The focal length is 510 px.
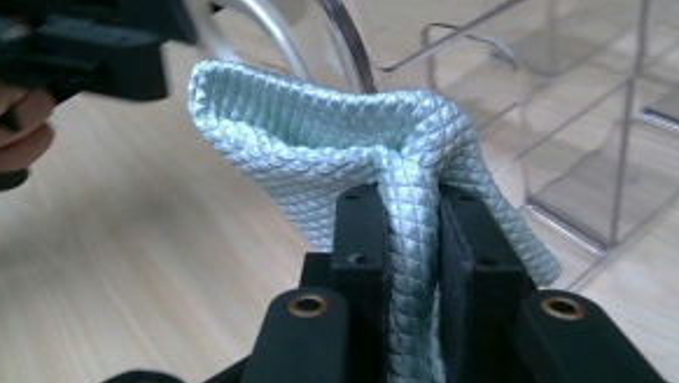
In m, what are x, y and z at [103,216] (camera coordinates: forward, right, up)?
(0.321, -0.147, -0.015)

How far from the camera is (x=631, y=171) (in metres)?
0.22

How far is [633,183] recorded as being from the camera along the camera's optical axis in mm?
217

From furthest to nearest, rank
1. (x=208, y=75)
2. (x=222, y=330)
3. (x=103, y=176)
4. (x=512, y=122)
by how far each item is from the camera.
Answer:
(x=103, y=176), (x=512, y=122), (x=222, y=330), (x=208, y=75)

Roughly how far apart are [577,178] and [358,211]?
174 millimetres

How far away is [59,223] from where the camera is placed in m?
0.33

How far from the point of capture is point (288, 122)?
0.380ft

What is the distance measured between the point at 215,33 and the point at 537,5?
24.9cm

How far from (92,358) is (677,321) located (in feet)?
0.79

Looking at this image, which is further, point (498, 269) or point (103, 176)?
point (103, 176)

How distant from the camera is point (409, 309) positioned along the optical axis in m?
0.09

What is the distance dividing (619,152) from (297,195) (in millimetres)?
184

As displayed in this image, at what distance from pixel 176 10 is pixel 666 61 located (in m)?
0.25

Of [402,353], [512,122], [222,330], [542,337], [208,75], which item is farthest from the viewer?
[512,122]

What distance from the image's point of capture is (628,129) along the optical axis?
0.24 m

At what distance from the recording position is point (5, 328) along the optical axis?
270 millimetres

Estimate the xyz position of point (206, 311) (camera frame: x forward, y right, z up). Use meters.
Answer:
(0.238, -0.061, -0.056)

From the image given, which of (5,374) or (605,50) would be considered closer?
(5,374)

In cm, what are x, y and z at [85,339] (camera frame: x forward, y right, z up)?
(24.8, -12.2, -7.1)

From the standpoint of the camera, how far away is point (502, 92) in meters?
0.29

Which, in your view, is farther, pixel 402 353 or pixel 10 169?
pixel 10 169

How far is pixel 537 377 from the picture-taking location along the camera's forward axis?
0.196 feet
